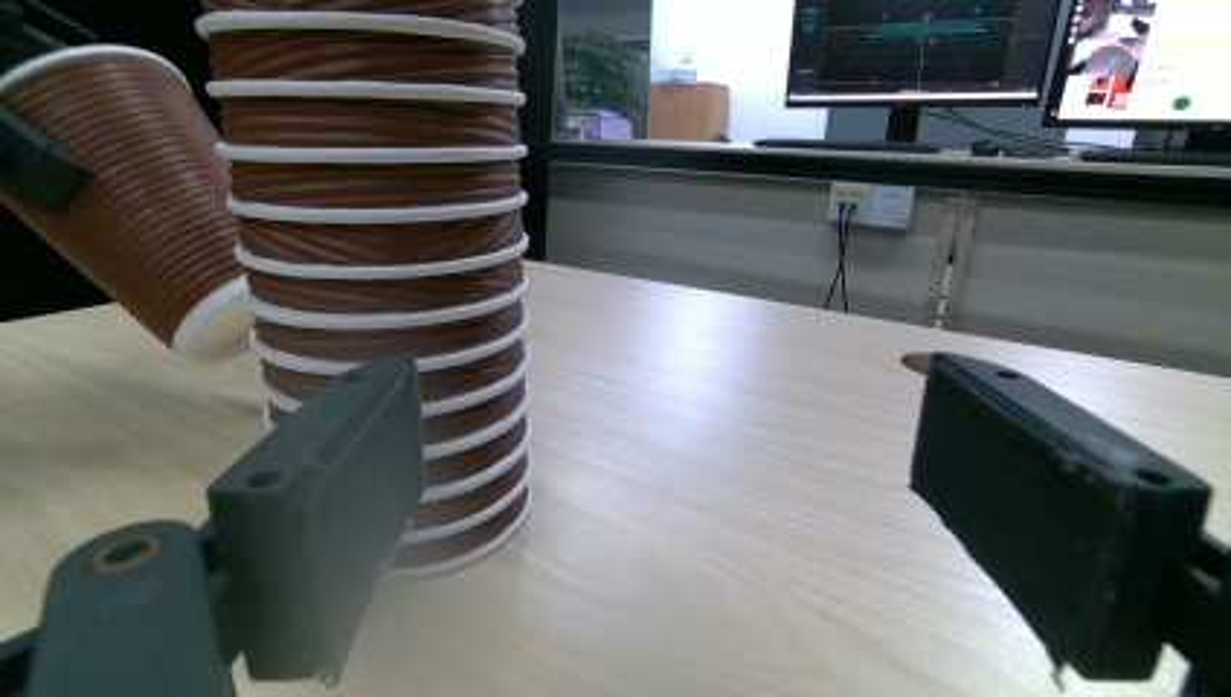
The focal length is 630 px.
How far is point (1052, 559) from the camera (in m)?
0.07
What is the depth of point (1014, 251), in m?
1.22
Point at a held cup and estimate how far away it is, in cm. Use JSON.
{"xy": [137, 190], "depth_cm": 23.5}
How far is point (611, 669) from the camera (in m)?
0.17
